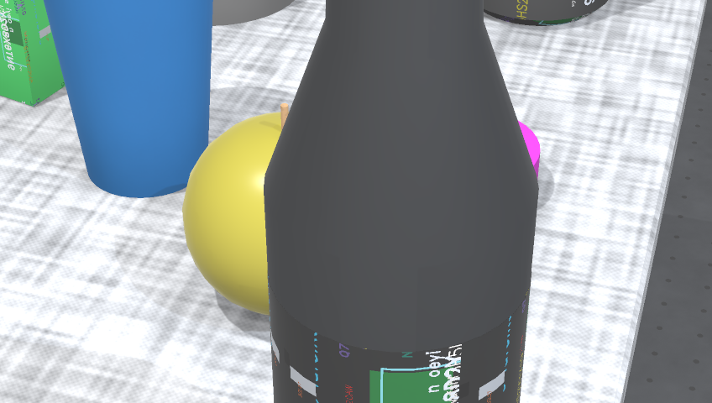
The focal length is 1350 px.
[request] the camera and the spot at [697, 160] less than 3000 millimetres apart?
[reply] yes
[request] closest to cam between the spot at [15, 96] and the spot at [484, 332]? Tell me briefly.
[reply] The spot at [484, 332] sits closer.
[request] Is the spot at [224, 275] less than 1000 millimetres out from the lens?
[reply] yes
